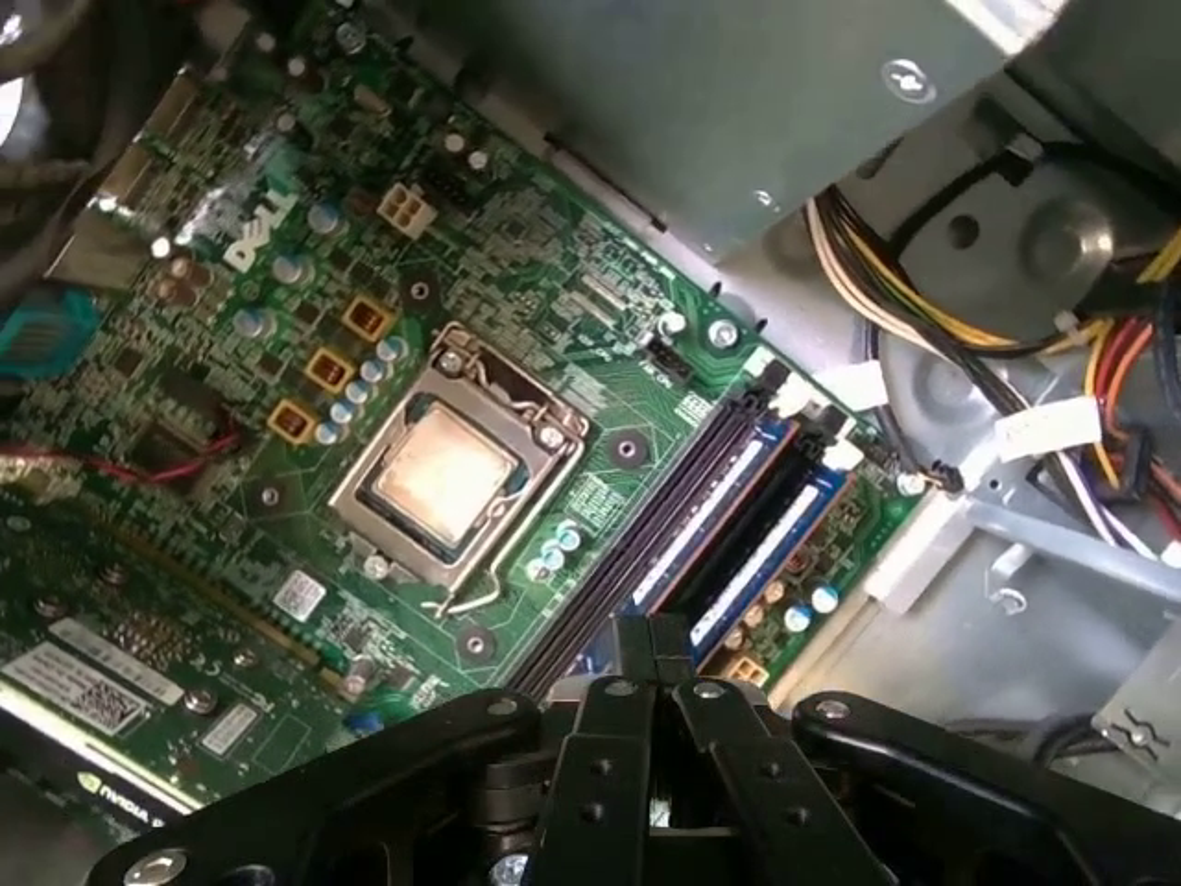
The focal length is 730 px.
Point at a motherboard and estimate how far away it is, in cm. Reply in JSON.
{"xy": [552, 351], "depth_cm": 21.1}
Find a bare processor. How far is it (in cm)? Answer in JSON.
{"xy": [443, 469], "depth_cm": 20.9}
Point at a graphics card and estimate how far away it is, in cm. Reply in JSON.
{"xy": [111, 663], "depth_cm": 16.5}
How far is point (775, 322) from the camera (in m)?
0.221
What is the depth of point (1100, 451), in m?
0.193
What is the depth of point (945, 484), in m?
0.215
